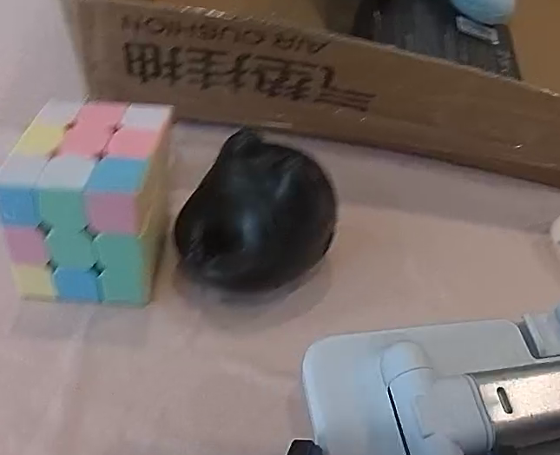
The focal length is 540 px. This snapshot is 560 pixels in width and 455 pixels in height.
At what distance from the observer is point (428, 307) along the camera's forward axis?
0.218 metres

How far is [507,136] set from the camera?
26.1 centimetres

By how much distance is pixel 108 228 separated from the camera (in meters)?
0.170

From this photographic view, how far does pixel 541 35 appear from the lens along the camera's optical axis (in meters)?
0.386

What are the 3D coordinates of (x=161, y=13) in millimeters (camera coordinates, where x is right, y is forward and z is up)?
(-54, 215, 92)

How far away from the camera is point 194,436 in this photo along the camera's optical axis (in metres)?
0.165

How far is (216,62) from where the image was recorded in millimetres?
237

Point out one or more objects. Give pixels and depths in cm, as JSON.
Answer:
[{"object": "pastel cube", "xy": [84, 206], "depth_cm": 16.3}, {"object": "folded phone stand", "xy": [466, 436], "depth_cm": 11.5}, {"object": "black toy", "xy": [258, 227], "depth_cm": 18.2}, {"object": "cardboard box", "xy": [397, 106], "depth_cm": 25.0}]

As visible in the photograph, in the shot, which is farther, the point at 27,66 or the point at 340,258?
the point at 27,66

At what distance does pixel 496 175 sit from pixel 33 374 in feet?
0.862

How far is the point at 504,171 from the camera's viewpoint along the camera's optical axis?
293 millimetres

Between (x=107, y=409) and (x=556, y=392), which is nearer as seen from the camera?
(x=556, y=392)

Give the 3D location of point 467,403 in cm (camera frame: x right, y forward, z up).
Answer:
(4.6, 12.0, -4.3)

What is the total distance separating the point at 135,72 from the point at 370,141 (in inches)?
4.96

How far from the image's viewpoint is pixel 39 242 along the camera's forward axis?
17.4 centimetres

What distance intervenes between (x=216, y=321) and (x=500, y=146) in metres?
0.176

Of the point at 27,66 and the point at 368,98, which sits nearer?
the point at 368,98

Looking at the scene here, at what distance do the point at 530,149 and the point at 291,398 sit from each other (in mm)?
189
